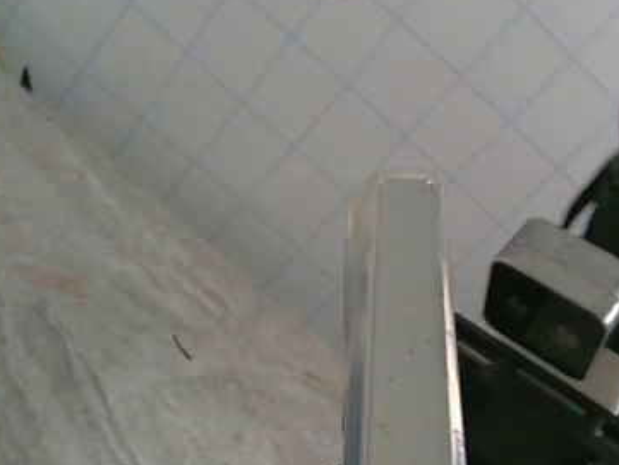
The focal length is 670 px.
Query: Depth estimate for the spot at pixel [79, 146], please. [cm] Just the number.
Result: 67.6
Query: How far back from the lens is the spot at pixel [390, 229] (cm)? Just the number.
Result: 8.9
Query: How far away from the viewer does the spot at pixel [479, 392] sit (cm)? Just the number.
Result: 23.6
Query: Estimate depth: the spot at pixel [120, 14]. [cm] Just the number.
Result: 71.0
